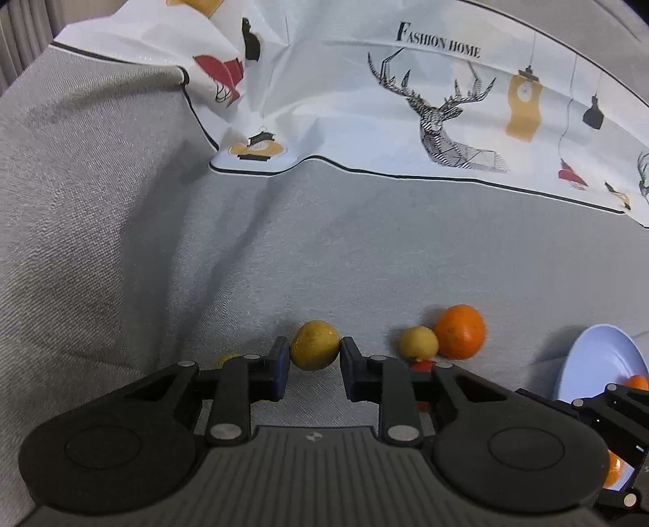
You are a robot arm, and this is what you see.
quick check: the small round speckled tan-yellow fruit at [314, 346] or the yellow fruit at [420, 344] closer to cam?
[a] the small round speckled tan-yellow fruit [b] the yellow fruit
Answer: [a] the small round speckled tan-yellow fruit
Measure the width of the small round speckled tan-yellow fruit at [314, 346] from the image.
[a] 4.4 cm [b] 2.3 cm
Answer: [b] 2.3 cm
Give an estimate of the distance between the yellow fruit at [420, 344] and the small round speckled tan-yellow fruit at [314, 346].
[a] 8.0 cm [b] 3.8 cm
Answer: [a] 8.0 cm
